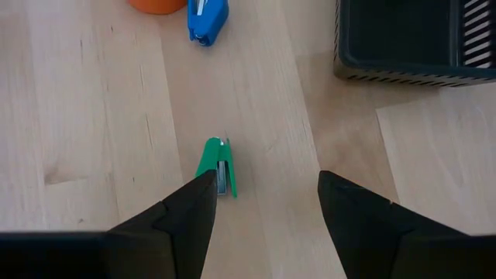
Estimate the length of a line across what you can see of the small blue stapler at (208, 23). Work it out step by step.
True size ~ 2.5 cm
Edges: (187, 23), (223, 23)
Apparent size = 223 - 187 = 36 px
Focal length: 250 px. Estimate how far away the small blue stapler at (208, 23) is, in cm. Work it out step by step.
Depth = focal length * true size / apparent size = 250 * 2.5 / 36 = 17.4 cm
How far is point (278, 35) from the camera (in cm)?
18.1
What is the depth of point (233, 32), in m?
0.182
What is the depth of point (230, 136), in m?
0.173
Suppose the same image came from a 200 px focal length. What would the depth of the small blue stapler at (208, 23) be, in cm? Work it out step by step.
Depth = focal length * true size / apparent size = 200 * 2.5 / 36 = 13.9 cm
